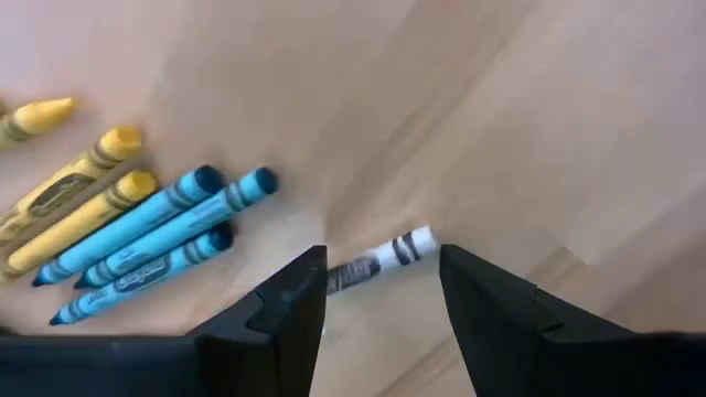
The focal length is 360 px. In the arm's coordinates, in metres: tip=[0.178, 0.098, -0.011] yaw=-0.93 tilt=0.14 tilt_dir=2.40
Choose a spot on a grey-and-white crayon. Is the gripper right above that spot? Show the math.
Grey-and-white crayon: at (403, 248)
Spot straight below the gripper: (388, 263)
Gap right in the image ≈ 0.004 m
Gap up in the image ≈ 0.006 m
Image right, in the arm's axes = (cos(yaw), sin(yaw)) = (cos(-0.93), sin(-0.93)) = (0.598, -0.802)
Image up, in the arm's axes = (-sin(yaw), cos(yaw)) = (0.802, 0.598)
Move = gap right * image right + gap up * image up = 0.004 * (0.598, -0.802) + 0.006 * (0.802, 0.598) = (0.007, 0.000) m
Target = tip + move = (0.178, 0.098) + (0.007, 0.000) = (0.185, 0.098) m
Distance to move = sqrt(0.007^2 + 0.000^2) = 0.007 m
Lined up (within 0.02 m)? 0.007 < 0.02, so yes
